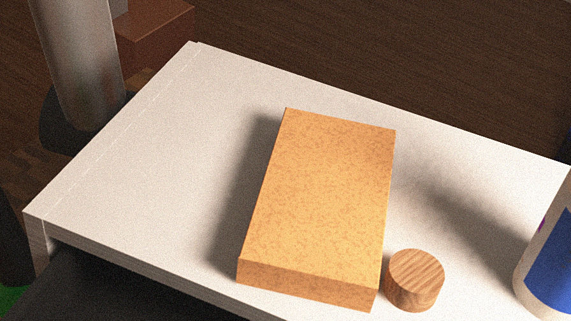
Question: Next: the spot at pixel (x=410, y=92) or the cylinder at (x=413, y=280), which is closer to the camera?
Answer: The cylinder at (x=413, y=280).

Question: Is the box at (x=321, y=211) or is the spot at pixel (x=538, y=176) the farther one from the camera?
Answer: The spot at pixel (x=538, y=176).

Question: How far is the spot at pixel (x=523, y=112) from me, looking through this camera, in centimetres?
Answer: 256.5 centimetres.

